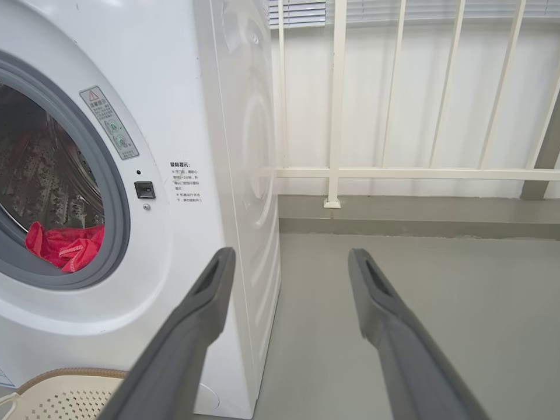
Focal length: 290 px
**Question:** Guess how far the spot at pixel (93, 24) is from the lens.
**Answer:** 11.0 inches

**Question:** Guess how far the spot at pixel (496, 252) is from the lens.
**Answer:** 41.0 inches

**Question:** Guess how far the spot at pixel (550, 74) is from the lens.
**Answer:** 43.0 inches

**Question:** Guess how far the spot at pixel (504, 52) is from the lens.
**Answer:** 43.4 inches

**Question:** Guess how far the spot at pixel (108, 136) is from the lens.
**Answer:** 13.4 inches

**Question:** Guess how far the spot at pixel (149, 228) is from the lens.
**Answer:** 15.1 inches

